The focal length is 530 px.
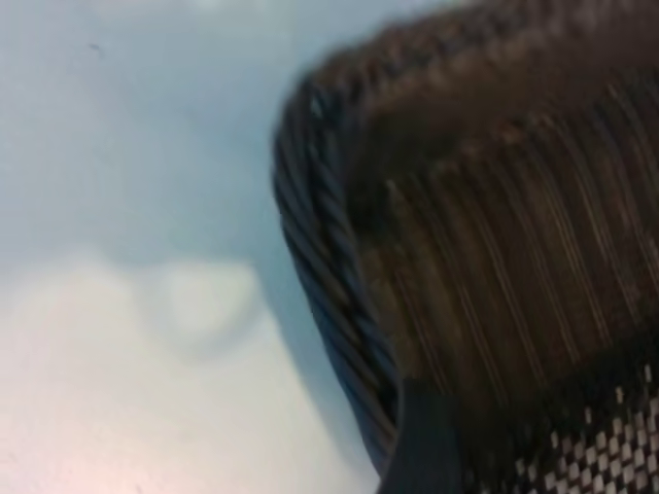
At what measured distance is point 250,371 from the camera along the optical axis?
158 millimetres

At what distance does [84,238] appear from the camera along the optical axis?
5.70 inches

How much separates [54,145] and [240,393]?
86 millimetres

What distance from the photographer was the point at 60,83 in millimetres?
144

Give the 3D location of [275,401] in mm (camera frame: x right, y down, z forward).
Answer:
(-18, 51, 160)

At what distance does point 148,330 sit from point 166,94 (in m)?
0.067

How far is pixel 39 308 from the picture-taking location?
141 millimetres

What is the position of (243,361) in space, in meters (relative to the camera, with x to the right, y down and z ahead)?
(-0.027, 0.038, 0.157)

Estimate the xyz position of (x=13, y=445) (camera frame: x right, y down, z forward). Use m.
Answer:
(-0.083, 0.055, 0.138)

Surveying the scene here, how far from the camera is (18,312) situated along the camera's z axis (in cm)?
13.9

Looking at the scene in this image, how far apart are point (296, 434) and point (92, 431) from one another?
0.186ft

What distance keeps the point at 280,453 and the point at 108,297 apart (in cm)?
6.8

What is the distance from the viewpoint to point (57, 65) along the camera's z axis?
0.144 metres

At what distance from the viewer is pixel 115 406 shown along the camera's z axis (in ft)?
0.479

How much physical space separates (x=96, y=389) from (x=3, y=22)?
0.100m

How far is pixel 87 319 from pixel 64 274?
0.014 metres

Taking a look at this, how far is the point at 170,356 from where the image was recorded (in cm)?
15.1

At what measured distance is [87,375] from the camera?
0.144m
